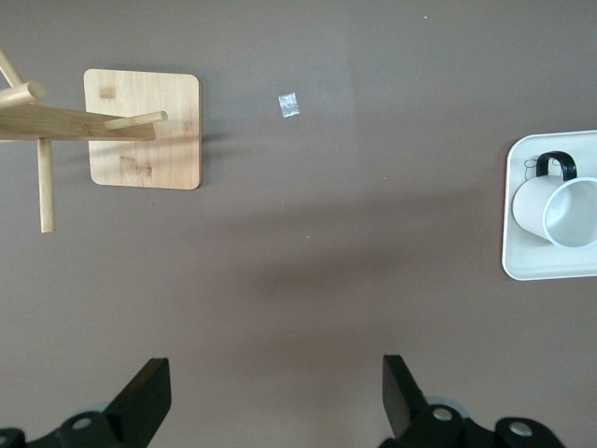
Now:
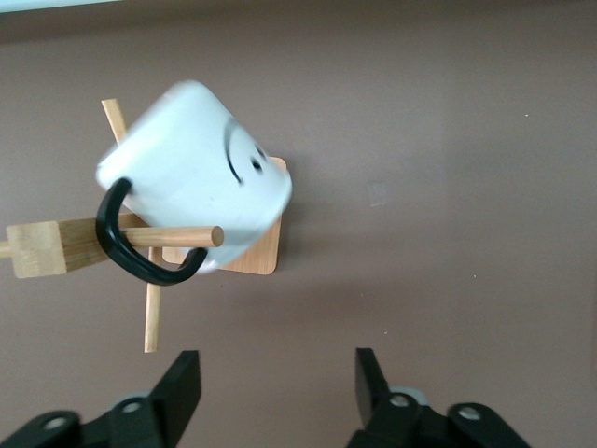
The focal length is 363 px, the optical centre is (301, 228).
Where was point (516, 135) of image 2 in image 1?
[416, 38]
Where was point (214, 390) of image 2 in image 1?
[157, 300]
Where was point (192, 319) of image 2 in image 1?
[129, 237]
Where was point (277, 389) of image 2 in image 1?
[214, 295]
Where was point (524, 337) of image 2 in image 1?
[432, 232]
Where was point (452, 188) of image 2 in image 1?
[359, 94]
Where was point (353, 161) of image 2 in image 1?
[263, 73]
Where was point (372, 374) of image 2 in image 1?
on the gripper
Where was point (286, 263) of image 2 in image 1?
[210, 178]
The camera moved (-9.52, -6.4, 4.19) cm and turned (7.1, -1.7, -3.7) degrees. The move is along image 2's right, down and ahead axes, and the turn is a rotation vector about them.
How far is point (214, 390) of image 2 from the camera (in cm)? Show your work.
In image 1: (157, 300)
Lens distortion: small
Corrected for the turn = (157, 300) rotated by (-7.1, 1.7, 3.7) degrees = (159, 338)
Parallax in x = 159 − 214 = -55 px
Pixels from centre = 159 − 301 = -142 px
Depth = (focal length × move right − pixels from centre × move ahead) / parallax = (363 × (-9.52) − (-142) × 4.19) / (-55) = (-3455.76 − (-594.98)) / (-55) = -2860.78 / (-55) = 52.0 cm
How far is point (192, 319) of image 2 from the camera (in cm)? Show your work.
In image 1: (129, 237)
Lens distortion: small
Corrected for the turn = (129, 237) rotated by (-7.1, 1.7, 3.7) degrees = (139, 271)
Parallax in x = 139 − 192 = -53 px
Pixels from centre = 139 − 301 = -162 px
Depth = (focal length × move right − pixels from centre × move ahead) / parallax = (363 × (-9.52) − (-162) × 4.19) / (-53) = (-3455.76 − (-678.78)) / (-53) = -2776.98 / (-53) = 52.4 cm
